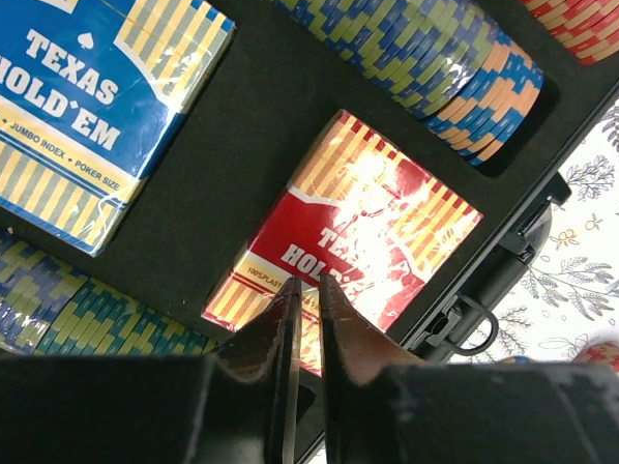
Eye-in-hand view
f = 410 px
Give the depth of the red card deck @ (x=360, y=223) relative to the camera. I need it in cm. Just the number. 14.3
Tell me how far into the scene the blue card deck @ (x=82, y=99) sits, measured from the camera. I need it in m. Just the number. 0.124
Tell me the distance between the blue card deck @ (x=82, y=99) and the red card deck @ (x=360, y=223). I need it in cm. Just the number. 9.7
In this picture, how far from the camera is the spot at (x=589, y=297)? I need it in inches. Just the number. 9.5
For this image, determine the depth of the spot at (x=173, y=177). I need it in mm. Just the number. 142
